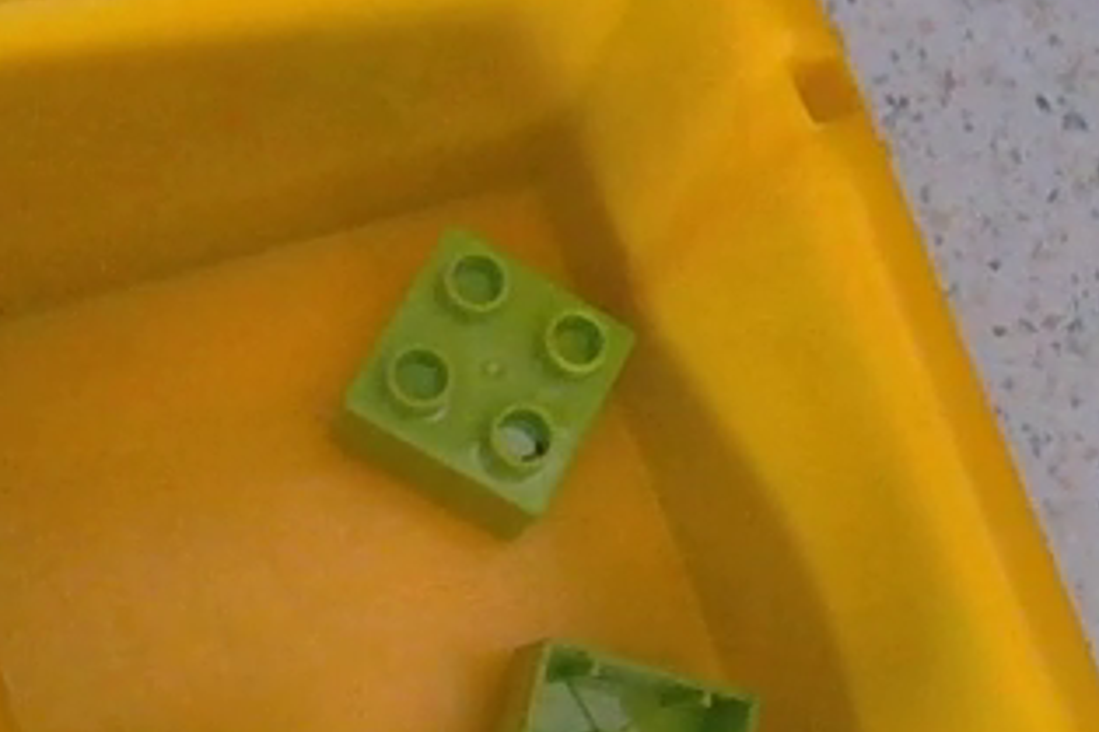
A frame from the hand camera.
**Question:** Does the green lego at (477, 394) have a width smaller than 0.01 m?
(1) No
(2) Yes
**Answer:** 1

**Question:** The green lego at (477, 394) is fixed in place; which horizontal direction should the yellow bin at (1, 253) be shifted to reach it?
(1) right
(2) left
**Answer:** 1

**Question:** Which way, up or down in the image, would the yellow bin at (1, 253) have to slide to end up at the green lego at (477, 394)?
(1) up
(2) down
**Answer:** 2

